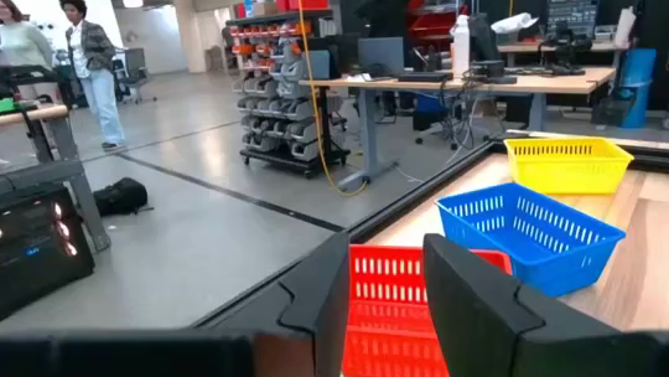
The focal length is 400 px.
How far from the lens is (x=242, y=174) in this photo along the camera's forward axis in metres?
3.522

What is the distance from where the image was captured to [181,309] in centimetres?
181.0

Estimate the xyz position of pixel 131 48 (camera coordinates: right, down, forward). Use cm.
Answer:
(-266.0, -183.6, 534.0)

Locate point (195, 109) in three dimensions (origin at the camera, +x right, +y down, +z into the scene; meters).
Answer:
(-1.859, -1.055, 5.430)

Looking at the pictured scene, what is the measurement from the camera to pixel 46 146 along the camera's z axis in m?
2.338

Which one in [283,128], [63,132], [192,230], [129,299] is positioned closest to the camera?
[129,299]

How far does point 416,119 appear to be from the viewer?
165.07 inches

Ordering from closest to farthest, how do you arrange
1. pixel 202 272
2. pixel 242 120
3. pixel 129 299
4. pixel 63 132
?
pixel 129 299 < pixel 202 272 < pixel 63 132 < pixel 242 120

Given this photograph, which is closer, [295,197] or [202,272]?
[202,272]

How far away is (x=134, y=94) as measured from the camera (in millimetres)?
5639

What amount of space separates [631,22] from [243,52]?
3.365m

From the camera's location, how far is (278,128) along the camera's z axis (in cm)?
337.4

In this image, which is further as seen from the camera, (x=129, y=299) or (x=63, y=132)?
(x=63, y=132)

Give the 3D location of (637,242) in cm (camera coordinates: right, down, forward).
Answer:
(33.7, 6.0, 42.8)

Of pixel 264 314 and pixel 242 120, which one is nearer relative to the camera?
pixel 264 314

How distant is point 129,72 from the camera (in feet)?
17.614

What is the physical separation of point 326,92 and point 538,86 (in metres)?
1.739

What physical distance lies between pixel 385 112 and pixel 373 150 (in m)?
1.656

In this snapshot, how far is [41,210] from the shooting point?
209.0 centimetres

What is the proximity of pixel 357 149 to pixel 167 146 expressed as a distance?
7.276ft

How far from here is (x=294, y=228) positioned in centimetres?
245.6

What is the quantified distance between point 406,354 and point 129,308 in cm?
190.5

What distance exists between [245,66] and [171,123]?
211.4cm
